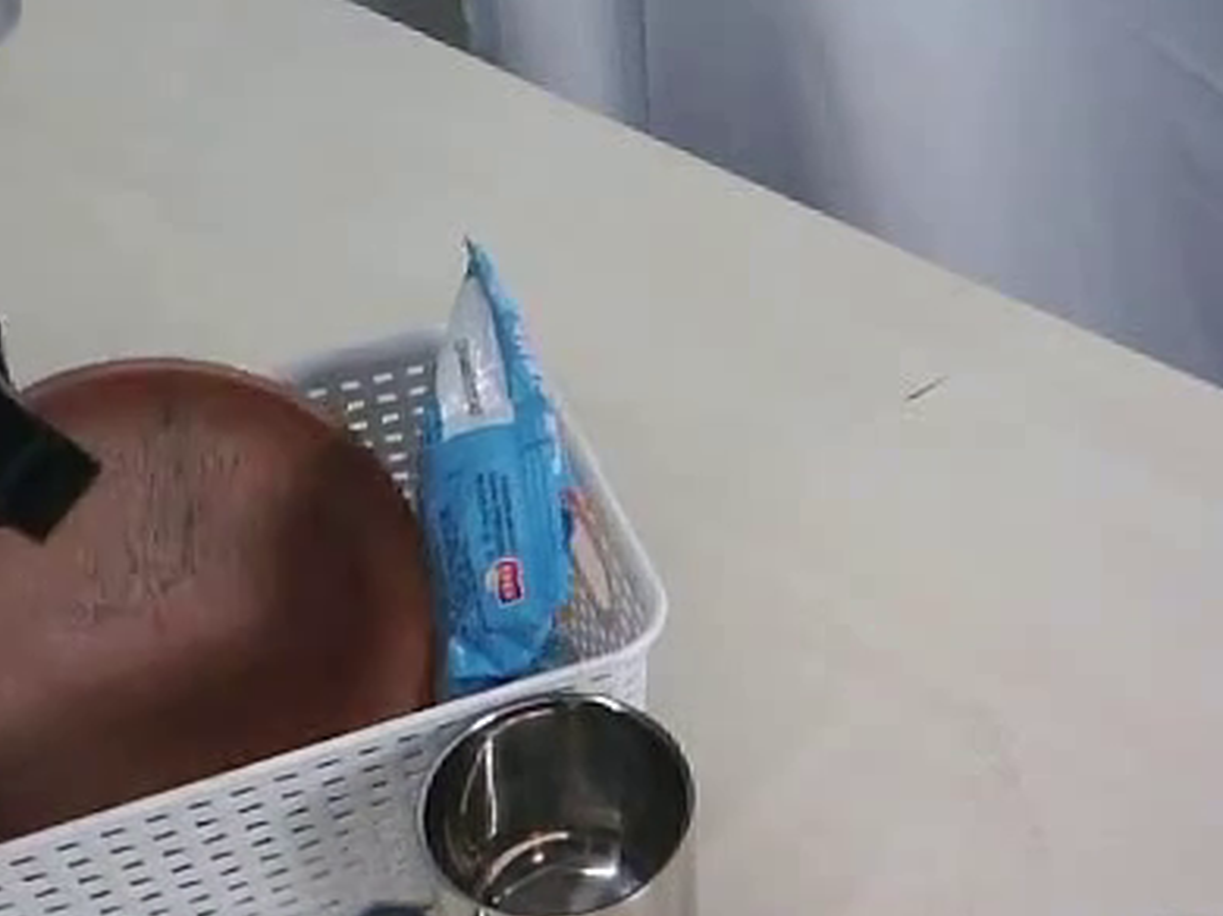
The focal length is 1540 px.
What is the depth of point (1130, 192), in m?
0.934
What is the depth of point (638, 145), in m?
0.716
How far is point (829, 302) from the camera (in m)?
0.639
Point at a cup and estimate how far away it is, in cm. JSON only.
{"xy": [556, 807], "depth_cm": 42.3}
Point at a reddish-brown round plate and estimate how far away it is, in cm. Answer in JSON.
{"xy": [224, 613], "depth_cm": 45.4}
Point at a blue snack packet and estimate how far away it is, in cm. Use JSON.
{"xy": [493, 465], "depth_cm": 42.4}
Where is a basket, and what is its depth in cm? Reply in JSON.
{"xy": [111, 911], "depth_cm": 39.3}
